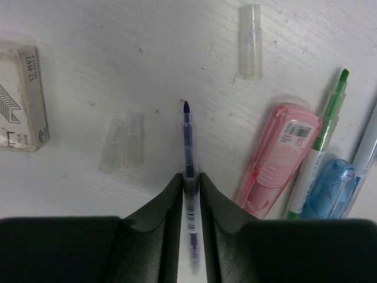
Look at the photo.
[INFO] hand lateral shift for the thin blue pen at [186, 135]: Left 2 mm.
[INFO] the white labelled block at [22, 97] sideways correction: Left 81 mm.
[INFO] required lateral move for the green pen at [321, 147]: Right.
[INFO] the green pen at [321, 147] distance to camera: 133 mm.
